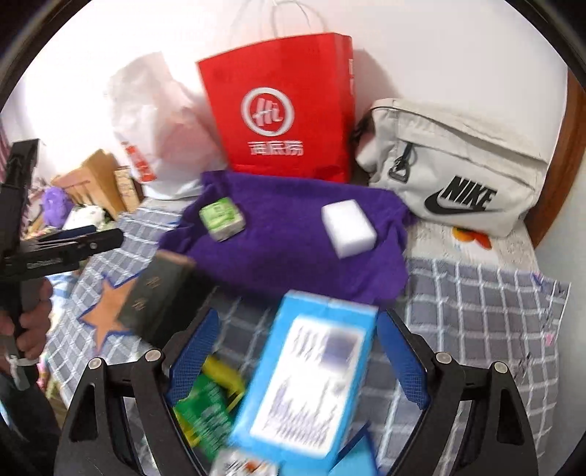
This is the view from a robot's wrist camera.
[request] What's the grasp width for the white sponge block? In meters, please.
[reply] 0.060
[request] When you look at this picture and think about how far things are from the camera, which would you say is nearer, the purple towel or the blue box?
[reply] blue box
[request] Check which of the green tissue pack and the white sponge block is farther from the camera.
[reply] green tissue pack
